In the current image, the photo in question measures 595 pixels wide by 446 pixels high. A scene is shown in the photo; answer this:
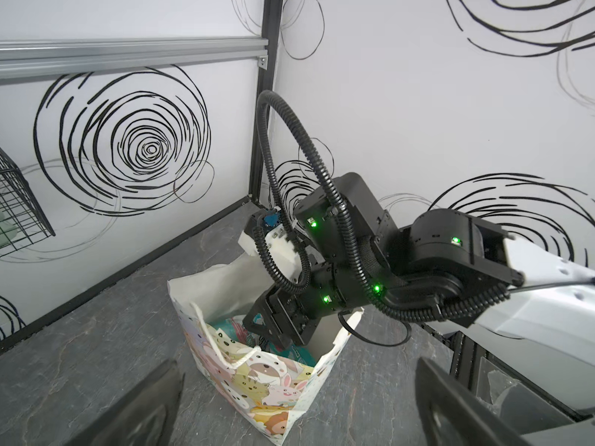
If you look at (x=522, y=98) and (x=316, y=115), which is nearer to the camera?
(x=522, y=98)

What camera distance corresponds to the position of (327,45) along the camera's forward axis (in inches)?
21.44

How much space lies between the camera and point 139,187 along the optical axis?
552mm

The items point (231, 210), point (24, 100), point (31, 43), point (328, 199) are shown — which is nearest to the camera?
point (328, 199)

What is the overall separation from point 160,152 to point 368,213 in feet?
1.678

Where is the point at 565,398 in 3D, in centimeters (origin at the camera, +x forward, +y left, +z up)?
(56.7, -61.9, -38.1)

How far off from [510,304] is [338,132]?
0.514 meters

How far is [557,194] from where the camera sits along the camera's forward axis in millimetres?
422

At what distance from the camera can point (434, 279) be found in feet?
0.601

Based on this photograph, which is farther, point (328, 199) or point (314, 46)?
point (314, 46)

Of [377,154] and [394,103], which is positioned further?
[377,154]

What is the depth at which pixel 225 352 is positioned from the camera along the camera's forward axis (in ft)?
0.961

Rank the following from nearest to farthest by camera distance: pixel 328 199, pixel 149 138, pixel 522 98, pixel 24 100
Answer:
pixel 328 199 → pixel 24 100 → pixel 522 98 → pixel 149 138

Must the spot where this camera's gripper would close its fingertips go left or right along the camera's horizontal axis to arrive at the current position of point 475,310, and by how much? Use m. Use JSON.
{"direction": "right", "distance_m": 0.131}

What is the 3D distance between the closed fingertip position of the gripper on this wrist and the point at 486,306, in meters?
0.161

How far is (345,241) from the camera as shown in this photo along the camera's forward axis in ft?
0.689

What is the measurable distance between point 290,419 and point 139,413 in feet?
1.229

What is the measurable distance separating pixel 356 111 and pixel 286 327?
1.561ft

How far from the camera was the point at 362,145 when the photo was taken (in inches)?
23.40

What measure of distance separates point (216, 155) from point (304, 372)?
569 mm

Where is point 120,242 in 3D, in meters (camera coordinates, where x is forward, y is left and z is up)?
(0.581, 0.410, -0.044)

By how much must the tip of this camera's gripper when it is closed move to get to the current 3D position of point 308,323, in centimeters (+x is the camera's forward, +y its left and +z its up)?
(19.0, -1.2, -5.6)

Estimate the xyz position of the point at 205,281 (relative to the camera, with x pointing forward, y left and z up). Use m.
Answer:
(0.364, 0.134, -0.081)

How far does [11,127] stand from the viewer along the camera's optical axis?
1.152 feet

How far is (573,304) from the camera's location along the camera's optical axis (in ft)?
0.544

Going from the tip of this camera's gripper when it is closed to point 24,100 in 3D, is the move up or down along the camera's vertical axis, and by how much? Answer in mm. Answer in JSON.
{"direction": "up", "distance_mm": 210}

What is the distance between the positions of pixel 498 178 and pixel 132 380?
755mm
